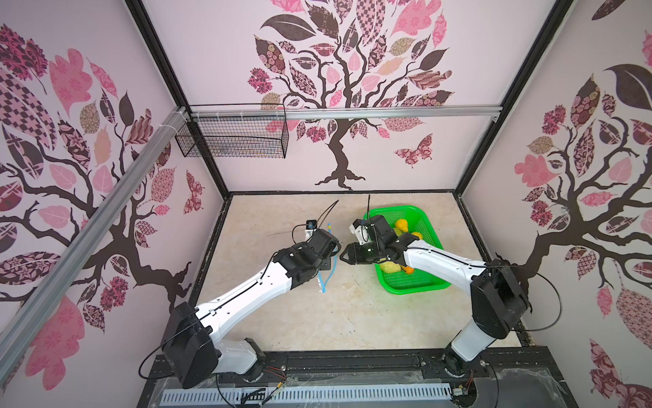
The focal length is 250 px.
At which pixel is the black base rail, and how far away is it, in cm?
(533, 382), 72.9 cm
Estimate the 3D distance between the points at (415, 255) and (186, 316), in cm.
48.8
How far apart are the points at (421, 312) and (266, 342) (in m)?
0.542
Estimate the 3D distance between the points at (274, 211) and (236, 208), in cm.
19.1
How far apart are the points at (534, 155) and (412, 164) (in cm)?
46.6
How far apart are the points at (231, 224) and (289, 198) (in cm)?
29.5
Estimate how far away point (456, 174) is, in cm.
122.6
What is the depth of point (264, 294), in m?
0.489
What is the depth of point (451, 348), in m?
0.656
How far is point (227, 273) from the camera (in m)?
0.965
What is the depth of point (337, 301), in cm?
89.5
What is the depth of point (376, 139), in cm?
106.6
